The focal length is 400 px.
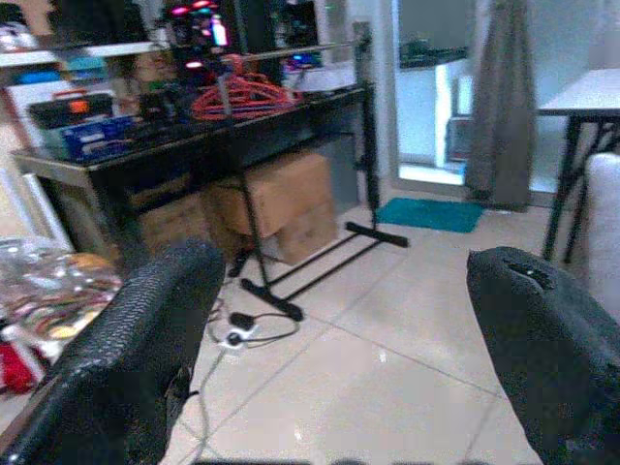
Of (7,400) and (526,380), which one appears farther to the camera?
(7,400)

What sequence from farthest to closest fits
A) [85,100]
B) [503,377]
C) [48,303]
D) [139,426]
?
[85,100] > [48,303] > [503,377] > [139,426]

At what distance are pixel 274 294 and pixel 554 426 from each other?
1.44 metres

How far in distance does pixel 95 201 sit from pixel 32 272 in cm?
24.0

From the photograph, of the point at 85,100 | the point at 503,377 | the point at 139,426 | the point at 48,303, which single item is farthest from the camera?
the point at 85,100

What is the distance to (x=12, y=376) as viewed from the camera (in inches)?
46.53

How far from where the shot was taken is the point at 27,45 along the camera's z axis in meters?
1.35

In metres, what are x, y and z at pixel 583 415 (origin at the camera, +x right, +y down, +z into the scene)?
(0.043, 0.029, 0.063)

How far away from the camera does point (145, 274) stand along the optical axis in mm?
71

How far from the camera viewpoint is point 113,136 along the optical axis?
1324mm

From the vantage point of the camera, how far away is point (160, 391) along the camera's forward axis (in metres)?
0.06

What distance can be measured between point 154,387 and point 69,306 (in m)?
1.22

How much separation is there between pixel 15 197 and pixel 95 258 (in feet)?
1.72

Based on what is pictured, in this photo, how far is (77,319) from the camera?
1088 mm

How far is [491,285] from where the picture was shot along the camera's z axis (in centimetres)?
8.7

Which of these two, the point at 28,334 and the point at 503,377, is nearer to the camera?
the point at 503,377

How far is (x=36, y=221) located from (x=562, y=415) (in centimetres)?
182.1

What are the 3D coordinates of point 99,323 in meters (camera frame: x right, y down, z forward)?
(-0.039, 0.016, 0.070)

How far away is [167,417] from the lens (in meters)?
0.07

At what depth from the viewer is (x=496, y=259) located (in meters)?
0.09

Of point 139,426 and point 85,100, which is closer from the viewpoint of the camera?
point 139,426

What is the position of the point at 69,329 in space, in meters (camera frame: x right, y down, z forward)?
(-0.676, 0.262, 1.073)

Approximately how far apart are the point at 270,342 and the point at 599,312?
1.30m
